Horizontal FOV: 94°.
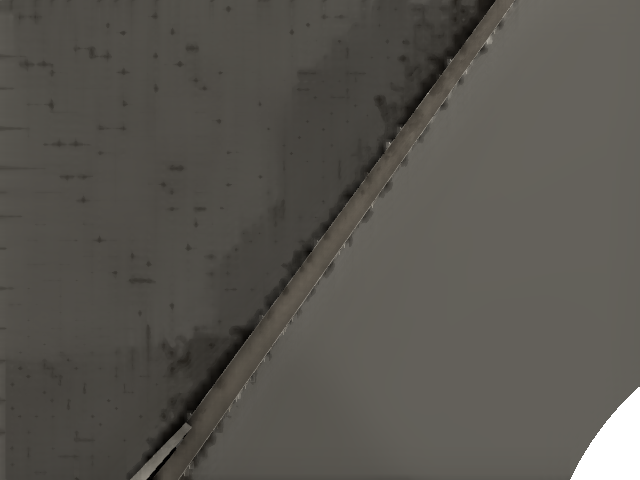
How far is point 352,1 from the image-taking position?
13.0 centimetres

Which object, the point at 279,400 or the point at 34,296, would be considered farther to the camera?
the point at 279,400

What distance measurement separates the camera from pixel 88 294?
96mm

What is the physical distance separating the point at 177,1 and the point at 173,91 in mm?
19

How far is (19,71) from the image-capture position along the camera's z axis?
0.153ft

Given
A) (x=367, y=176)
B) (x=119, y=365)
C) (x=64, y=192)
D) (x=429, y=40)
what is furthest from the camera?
(x=367, y=176)

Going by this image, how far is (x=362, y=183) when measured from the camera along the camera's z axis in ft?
3.35

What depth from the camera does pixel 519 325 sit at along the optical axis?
22mm

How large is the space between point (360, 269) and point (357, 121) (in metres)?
0.22

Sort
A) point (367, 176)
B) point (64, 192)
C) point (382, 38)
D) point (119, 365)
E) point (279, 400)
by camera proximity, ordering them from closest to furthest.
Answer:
point (64, 192) → point (279, 400) → point (119, 365) → point (382, 38) → point (367, 176)

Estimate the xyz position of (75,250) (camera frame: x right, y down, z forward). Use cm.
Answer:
(-6.5, 0.3, 7.9)

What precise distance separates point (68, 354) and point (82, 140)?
0.09m

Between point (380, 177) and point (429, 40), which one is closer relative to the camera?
point (429, 40)

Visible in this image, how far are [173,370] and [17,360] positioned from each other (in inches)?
8.20

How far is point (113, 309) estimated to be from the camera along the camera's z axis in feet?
0.38

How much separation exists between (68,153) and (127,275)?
59mm

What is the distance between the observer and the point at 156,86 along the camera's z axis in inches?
2.76

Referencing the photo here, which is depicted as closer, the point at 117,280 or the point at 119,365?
the point at 117,280

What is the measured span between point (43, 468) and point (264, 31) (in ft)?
0.73

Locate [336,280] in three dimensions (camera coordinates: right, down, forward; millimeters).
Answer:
(12, 30, 221)

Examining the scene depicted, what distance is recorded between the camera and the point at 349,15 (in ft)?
0.45

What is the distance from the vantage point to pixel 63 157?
61mm

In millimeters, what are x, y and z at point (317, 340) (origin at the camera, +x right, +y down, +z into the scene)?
(-1, 37, 111)
